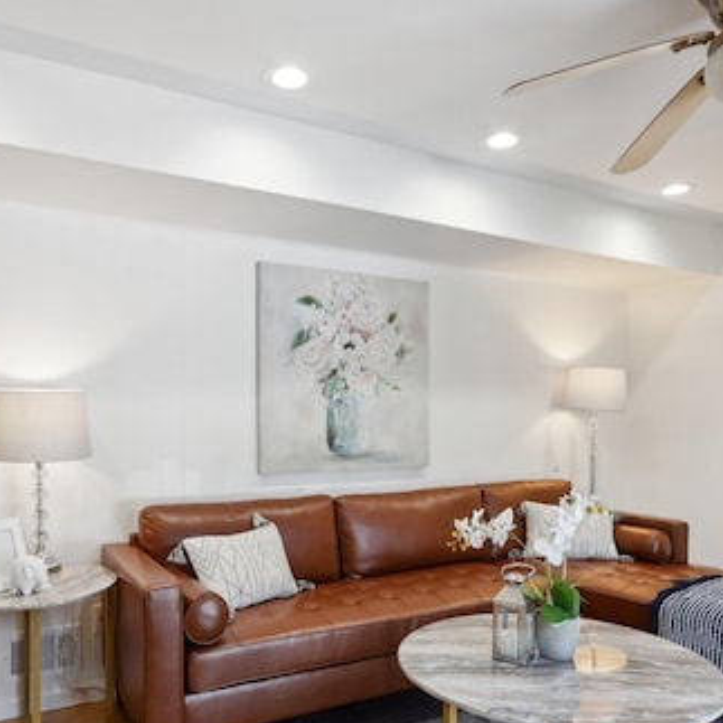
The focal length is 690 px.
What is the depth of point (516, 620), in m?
2.06
